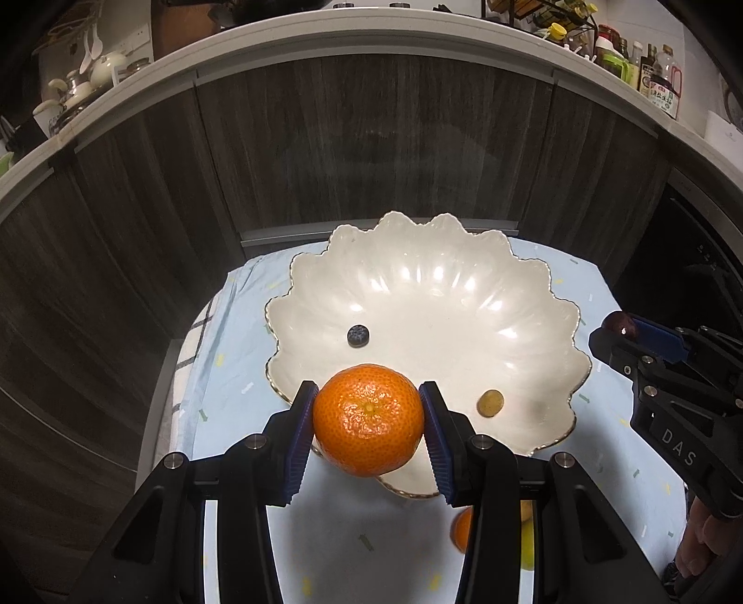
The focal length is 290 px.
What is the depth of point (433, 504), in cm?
18.5
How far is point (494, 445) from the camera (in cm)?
7.0
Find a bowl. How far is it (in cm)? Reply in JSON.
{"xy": [452, 311], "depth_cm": 30.4}
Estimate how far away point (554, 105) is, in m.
0.313
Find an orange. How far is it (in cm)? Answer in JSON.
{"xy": [367, 414], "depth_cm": 9.4}
